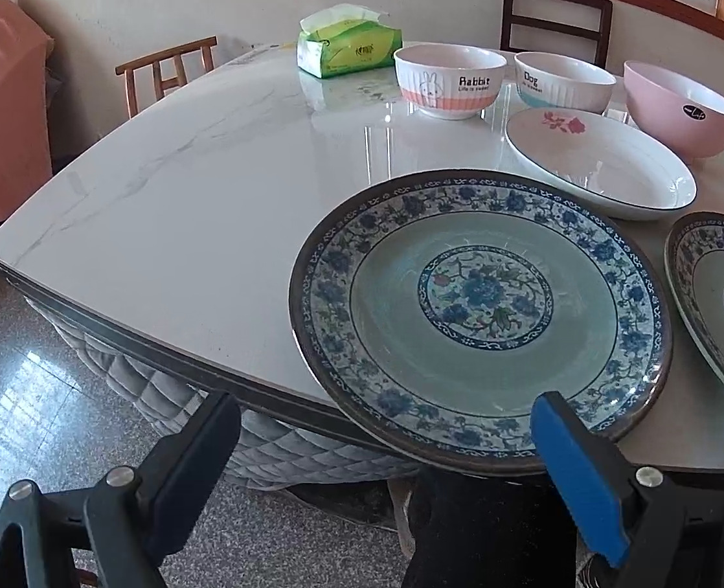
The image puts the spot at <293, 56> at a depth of 0.604 m.
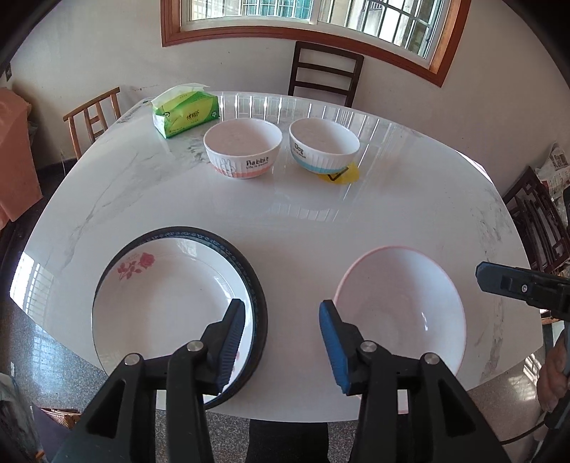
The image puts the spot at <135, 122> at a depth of 0.408 m.
